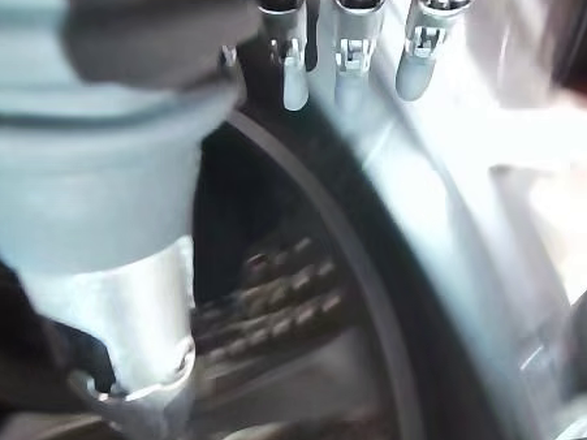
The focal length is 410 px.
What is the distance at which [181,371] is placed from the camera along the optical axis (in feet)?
0.320

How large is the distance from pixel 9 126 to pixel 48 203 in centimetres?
1.3

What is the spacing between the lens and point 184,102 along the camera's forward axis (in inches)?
2.29

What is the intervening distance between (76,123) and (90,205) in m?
0.014

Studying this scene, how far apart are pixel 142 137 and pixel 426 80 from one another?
120 mm

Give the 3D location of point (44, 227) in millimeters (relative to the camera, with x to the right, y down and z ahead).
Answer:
(-39, 1, 66)

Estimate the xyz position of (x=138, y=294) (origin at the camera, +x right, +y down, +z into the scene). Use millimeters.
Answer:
(-30, 14, 80)

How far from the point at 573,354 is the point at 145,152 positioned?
7.69 inches

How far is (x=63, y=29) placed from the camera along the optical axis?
4.4cm

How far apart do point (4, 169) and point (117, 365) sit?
1.94 inches

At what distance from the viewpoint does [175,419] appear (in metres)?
0.103

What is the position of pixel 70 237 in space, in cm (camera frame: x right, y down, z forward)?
(-3.6, 0.3, 6.8)

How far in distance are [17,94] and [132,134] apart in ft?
0.045

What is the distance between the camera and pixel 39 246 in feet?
0.226

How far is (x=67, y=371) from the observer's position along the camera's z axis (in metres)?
0.091

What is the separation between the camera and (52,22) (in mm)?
44

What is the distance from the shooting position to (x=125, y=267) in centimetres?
7.5

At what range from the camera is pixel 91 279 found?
75 millimetres
